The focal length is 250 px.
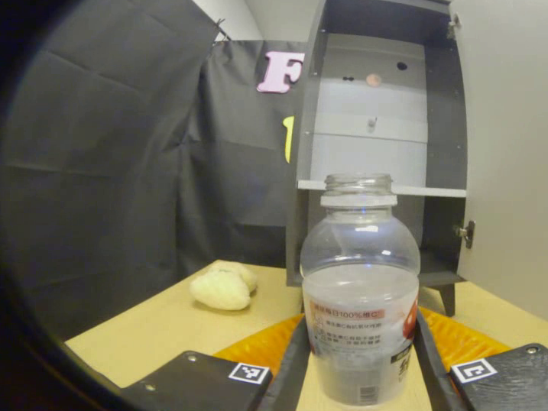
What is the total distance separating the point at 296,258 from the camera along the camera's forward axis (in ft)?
1.65

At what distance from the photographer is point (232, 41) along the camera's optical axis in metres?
1.33

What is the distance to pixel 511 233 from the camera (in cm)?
23.9

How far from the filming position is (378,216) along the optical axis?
0.354 feet

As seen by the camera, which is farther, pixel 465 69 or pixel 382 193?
pixel 465 69

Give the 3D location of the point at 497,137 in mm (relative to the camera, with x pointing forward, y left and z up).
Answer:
(271, -374, 130)

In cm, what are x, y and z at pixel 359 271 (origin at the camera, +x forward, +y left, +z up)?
(10.1, -3.6, -3.4)

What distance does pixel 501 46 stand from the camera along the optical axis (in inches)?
7.74

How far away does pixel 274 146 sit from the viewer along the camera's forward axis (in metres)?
1.17

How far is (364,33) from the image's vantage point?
62.3cm

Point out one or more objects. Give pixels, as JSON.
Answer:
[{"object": "clear plastic bottle", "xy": [360, 289]}, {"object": "desk", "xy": [171, 328]}]

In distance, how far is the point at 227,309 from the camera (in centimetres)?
56.2

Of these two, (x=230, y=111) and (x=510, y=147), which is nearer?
(x=510, y=147)

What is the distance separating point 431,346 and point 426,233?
64.3cm

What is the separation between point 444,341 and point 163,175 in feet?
4.00

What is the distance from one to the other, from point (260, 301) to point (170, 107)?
1.11 m

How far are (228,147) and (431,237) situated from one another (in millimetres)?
946

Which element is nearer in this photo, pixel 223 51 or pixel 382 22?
pixel 382 22
